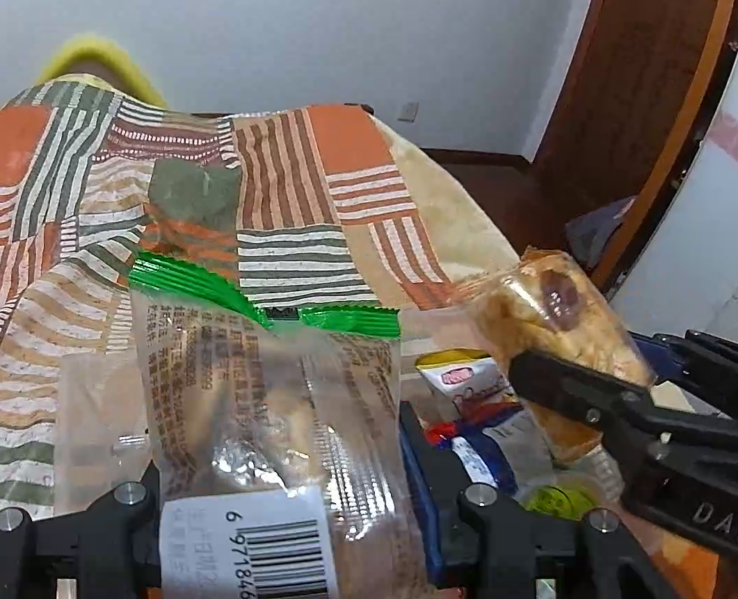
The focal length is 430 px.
(1) Checking: how far is the spot at pixel (578, 23) from my camera right now, in centimeters? Answer in a sentence.
Solution: I'd estimate 166 cm.
(2) Where along the depth axis is the green-sealed pastry pack at pixel (266, 425), counting from the camera, in centimeters? Answer in a sentence.
Solution: It's 7 cm away.
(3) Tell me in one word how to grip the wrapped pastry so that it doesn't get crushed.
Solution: Gently
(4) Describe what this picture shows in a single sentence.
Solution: Black gripper jaws are in front of a clear food package with a green top edge and a smaller wrapped pastry, with other packets in a container behind them and a patchwork-patterned cloth in a room with a wooden door.
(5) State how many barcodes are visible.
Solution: There is one barcode visible.
(6) Which is closer to where the photo was taken from, the spot at pixel (102, 280) or the yellow bun pack at pixel (558, 328)? Tell me briefly.
Solution: Closer: the yellow bun pack at pixel (558, 328)
(7) What is the depth value of the spot at pixel (309, 41), in centimeters? Answer in a sentence.
Solution: The camera is 133 cm from the spot at pixel (309, 41).
